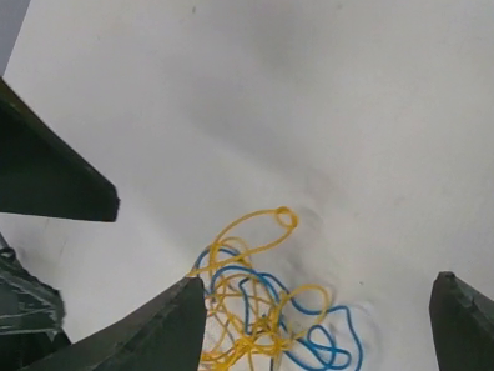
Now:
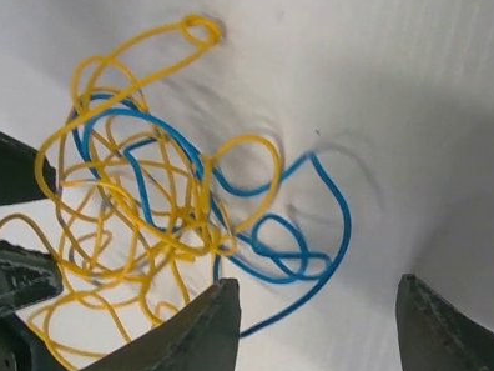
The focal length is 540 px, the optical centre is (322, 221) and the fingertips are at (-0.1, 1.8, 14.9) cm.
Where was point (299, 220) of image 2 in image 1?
[334, 332]
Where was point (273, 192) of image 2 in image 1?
[322, 316]
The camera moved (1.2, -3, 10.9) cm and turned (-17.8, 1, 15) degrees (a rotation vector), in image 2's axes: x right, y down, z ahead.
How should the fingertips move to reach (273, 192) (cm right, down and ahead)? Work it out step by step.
Match in image 1: (322, 316)
Lens distortion: small
With the camera's turn undone = (322, 316) rotated by (17.8, -1, -15) degrees = (315, 147)
Shift in y = 147 - 192 = -45 px
Pixels from centre = 147 - 221 = -74 px
Depth = (focal length · move down - pixels from centre · move ahead) / shift = (540 · (-3) - (-74) · 10.9) / (-45) = (-1620 - (-806.6)) / (-45) = -813.4 / (-45) = 18.1 cm
Right of the camera = (x - centre x) · depth / focal length = (273 - 322) · 18.1 / 540 = -1.6 cm
Down from the camera = (y - centre y) · depth / focal length = (192 - 221) · 18.1 / 540 = -1.0 cm
From the fingertips = (right, down, depth) - fingertips = (-1.6, -1.0, 18.1) - (-0.1, 1.8, 14.9) = (-1.5, -2.8, 3.2) cm
Is that point where the fingertips would close? no
